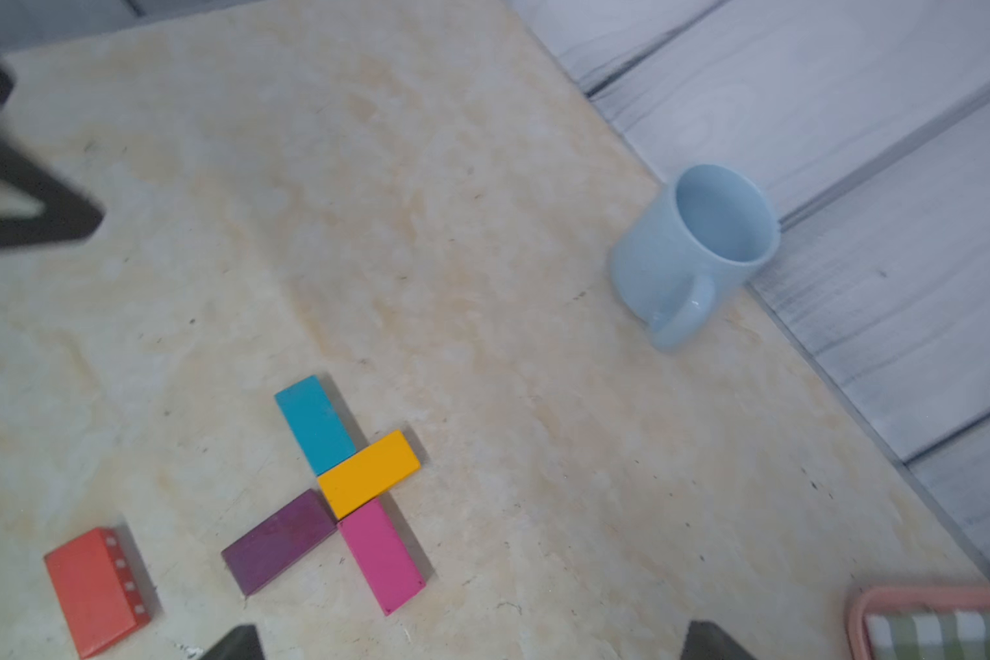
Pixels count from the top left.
Nearer to the end effector: the purple block at (297,527) or the red block at (89,568)?
The answer is the purple block.
Tell me the gap between the fingertips and the pink block at (371,535). (in inches)
Close to 7.4 in.
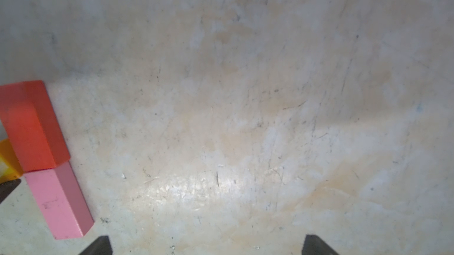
Tell me the gap between the fingertips and the pink block at (54,186). (in inches)
Close to 5.2 in.
